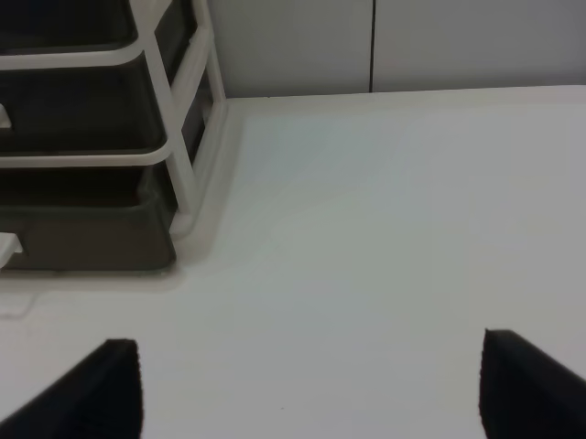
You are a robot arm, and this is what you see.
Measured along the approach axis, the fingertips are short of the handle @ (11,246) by 325 millimetres.
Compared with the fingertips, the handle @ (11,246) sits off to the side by 225 millimetres to the left.
